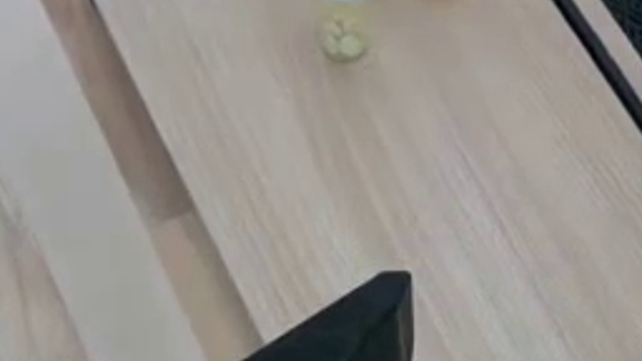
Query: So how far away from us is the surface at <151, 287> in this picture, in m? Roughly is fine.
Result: 0.40m.
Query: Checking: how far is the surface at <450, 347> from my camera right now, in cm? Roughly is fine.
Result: 34cm.
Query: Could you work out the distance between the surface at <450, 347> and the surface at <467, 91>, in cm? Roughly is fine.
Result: 12cm.
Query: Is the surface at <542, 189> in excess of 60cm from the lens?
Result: No.
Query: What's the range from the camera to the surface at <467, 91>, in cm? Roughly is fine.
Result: 39cm.
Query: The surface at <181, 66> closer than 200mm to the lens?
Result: No.
